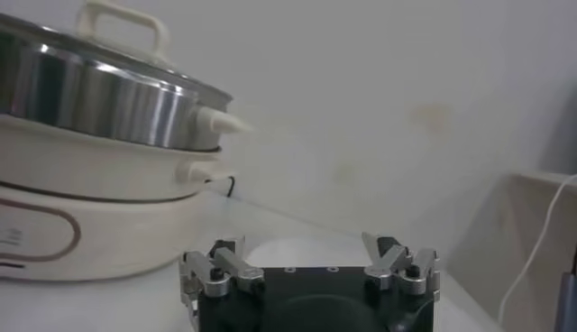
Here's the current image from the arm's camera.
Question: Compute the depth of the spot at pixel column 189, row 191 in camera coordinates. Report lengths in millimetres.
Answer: 350 millimetres.

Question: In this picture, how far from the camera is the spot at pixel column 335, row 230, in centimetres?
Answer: Depth: 71.8 centimetres.

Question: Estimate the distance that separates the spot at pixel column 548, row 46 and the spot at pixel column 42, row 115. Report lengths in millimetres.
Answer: Straight line: 929 millimetres.

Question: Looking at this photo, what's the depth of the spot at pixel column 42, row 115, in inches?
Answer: It's roughly 9.1 inches from the lens.

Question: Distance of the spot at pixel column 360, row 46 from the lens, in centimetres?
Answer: The camera is 69.1 centimetres from the spot at pixel column 360, row 46.

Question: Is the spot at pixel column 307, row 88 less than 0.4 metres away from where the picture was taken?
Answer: no

